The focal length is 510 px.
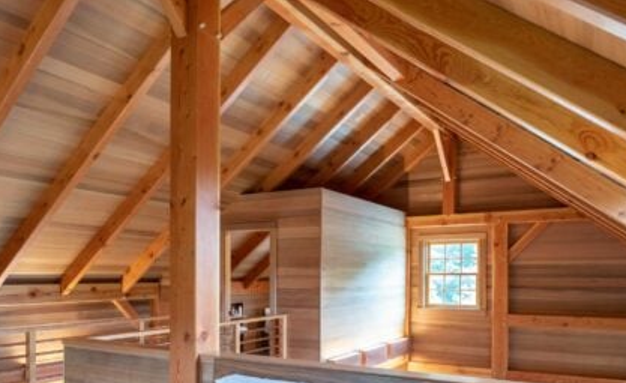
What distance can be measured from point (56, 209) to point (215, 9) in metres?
2.45

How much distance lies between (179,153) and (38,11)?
132cm

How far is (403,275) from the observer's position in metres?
6.99

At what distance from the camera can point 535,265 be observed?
6.37m

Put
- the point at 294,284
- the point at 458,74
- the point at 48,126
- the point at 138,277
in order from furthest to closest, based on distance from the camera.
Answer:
1. the point at 138,277
2. the point at 294,284
3. the point at 48,126
4. the point at 458,74

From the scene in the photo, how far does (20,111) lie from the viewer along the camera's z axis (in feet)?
12.4

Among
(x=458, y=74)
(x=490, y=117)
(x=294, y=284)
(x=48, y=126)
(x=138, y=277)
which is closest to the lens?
(x=458, y=74)

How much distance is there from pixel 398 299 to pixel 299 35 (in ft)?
12.7

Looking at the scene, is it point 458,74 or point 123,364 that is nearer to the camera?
point 458,74

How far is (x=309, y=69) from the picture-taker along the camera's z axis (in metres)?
4.88

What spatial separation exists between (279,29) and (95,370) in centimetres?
293

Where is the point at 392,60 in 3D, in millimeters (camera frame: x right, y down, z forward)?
(543, -882, 3548)

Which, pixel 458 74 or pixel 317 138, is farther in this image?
pixel 317 138

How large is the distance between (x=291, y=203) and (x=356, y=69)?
5.42 ft

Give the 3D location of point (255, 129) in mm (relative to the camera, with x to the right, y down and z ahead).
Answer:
(-576, -613, 5245)

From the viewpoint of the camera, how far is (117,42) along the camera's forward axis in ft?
12.5

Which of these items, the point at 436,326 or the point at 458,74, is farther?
the point at 436,326

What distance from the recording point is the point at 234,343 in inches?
214

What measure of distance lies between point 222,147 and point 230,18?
1.75 metres

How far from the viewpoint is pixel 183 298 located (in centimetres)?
286

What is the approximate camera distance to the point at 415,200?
7.24 m

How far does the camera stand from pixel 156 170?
495 centimetres

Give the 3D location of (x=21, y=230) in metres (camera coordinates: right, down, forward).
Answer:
(-2.63, 0.36, 4.64)
